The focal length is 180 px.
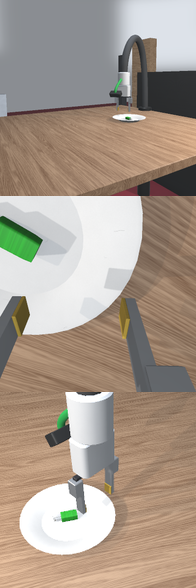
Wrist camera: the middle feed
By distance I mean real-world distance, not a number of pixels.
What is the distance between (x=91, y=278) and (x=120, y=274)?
0.02 metres

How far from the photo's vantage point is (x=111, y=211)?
11.3cm

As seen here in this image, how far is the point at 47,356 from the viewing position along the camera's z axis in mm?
219

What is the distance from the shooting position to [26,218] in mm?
120

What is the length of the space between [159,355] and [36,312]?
15.4cm

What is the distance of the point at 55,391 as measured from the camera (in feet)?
0.89

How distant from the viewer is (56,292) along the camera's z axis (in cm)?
15.5

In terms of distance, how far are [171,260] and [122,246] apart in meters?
0.05

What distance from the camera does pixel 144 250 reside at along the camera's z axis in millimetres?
142

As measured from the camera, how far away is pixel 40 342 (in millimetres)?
203

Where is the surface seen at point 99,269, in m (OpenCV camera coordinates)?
(0.001, -0.019, 0.138)

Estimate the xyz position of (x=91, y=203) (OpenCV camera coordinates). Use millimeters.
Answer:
(-4, -57, 113)

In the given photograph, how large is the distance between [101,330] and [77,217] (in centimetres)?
11.8

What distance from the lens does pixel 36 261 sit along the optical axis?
0.14 m

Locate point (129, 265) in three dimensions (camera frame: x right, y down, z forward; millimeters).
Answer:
(23, -20, 130)

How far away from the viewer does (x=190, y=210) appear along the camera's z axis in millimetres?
127
